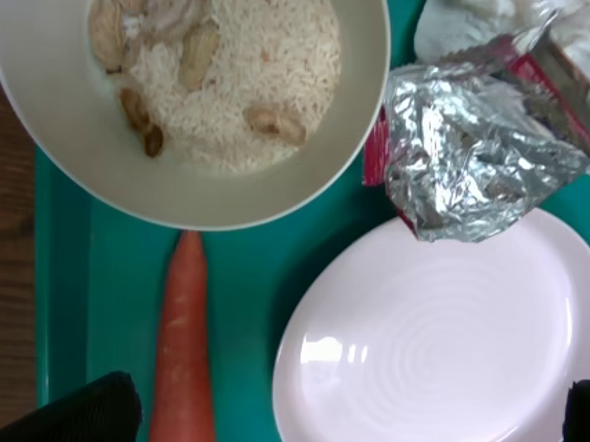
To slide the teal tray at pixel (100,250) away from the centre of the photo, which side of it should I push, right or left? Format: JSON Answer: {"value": "right"}
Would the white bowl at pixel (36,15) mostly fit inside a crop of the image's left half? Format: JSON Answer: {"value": "yes"}
